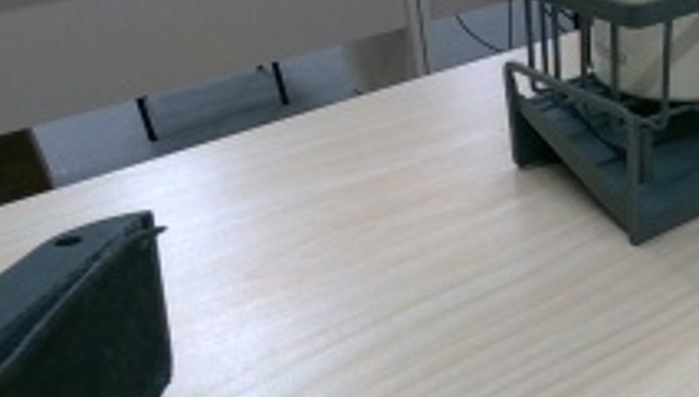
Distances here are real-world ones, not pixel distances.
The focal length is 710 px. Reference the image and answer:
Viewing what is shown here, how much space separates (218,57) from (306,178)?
4.103ft

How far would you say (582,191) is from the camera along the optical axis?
338 mm

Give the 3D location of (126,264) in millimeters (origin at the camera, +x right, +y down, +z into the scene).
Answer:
(-25, 8, 86)

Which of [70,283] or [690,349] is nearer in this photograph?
[70,283]

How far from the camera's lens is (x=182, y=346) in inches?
11.54

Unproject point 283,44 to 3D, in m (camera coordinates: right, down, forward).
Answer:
(-0.142, -0.349, 1.630)

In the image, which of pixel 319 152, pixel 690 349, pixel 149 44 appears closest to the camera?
pixel 690 349

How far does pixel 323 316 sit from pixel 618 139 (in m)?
0.15

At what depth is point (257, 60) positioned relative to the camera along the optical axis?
162.7 centimetres

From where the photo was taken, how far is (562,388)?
23.3 cm

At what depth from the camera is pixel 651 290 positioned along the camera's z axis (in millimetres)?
265

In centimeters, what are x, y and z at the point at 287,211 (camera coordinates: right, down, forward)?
(-3.1, 0.7, 37.6)

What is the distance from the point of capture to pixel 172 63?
1.56 metres

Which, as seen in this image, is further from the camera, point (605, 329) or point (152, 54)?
point (152, 54)

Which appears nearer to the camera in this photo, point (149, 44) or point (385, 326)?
point (385, 326)

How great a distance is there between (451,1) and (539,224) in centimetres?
150.2

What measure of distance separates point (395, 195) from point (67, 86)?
4.288 feet

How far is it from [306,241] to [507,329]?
0.391 feet

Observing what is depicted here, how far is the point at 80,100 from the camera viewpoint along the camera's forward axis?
1.54m

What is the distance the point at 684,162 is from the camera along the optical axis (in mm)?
303

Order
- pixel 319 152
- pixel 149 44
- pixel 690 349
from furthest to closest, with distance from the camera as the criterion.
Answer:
pixel 149 44 > pixel 319 152 > pixel 690 349

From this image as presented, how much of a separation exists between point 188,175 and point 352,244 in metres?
0.15

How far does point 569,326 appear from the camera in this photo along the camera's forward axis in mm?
258
